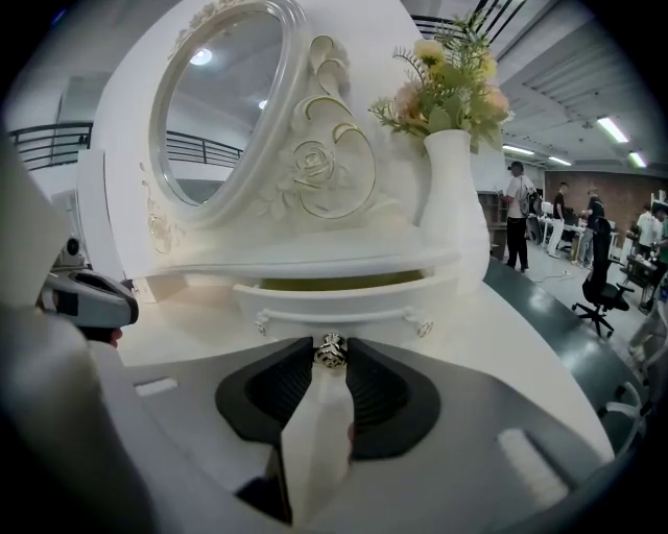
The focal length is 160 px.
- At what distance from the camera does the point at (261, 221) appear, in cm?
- about 25.2 cm
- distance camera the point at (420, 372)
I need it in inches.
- about 2.4 in
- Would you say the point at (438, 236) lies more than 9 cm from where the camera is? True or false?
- true
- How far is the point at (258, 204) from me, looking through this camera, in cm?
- about 24.3 cm
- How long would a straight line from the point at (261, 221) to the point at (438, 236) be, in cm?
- about 26.2 cm
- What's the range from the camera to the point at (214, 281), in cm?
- about 33.2 cm
